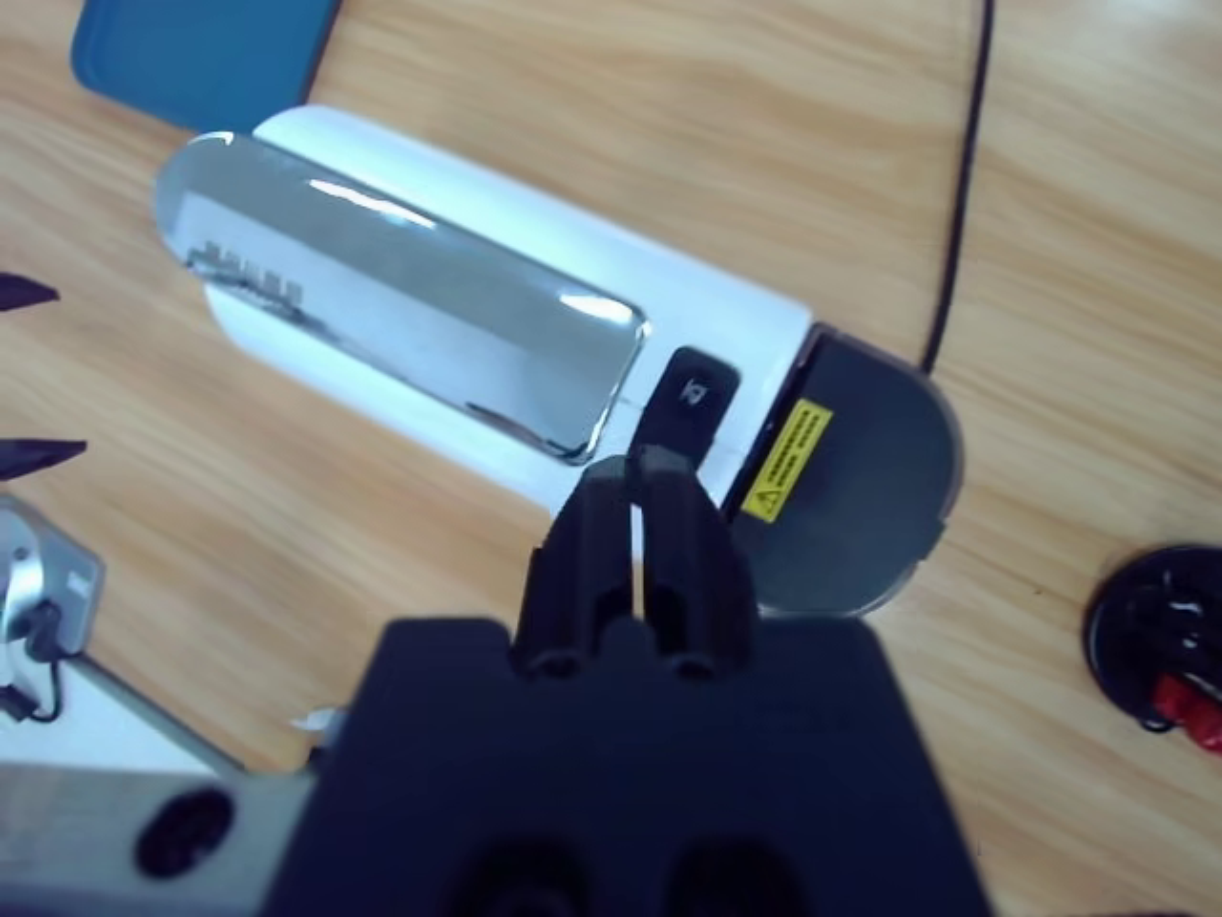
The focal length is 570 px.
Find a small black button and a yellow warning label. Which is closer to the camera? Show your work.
Small black button: pixel (697, 386), depth ≈ 15.6 cm
Yellow warning label: pixel (808, 421), depth ≈ 20.2 cm
Comparison: 15.6 < 20.2
Answer: small black button
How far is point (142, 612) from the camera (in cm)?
49.0
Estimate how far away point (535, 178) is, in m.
0.383
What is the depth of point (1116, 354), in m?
0.324
